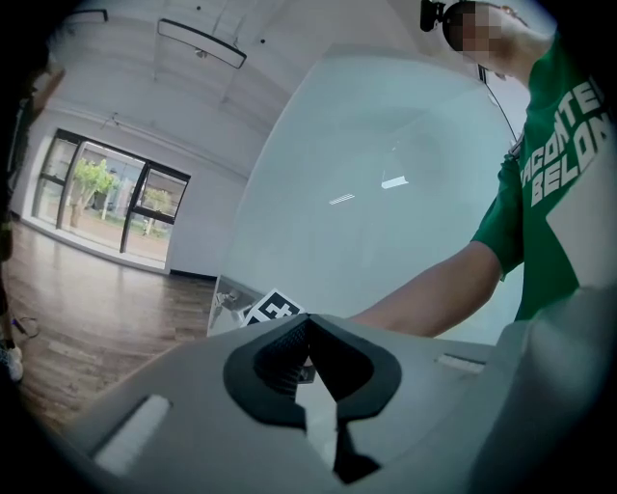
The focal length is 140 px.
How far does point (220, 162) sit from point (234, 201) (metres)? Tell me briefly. Straight line: 0.75 m.
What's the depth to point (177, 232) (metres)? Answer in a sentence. I'd estimate 1.99 m.
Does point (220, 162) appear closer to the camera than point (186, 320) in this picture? no
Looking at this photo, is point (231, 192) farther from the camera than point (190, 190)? yes
